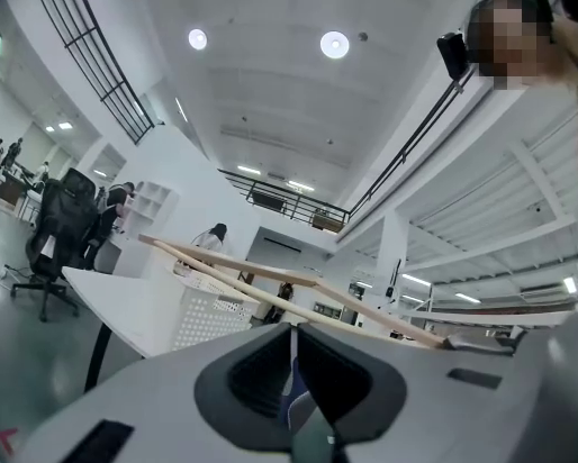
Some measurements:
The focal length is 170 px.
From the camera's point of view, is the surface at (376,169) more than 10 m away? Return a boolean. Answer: false
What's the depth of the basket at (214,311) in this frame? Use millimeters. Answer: 354
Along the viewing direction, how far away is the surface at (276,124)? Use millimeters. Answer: 5244
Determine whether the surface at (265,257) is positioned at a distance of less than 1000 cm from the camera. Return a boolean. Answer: true
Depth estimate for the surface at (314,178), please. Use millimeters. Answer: 7005
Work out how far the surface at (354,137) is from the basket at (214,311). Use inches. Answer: 228
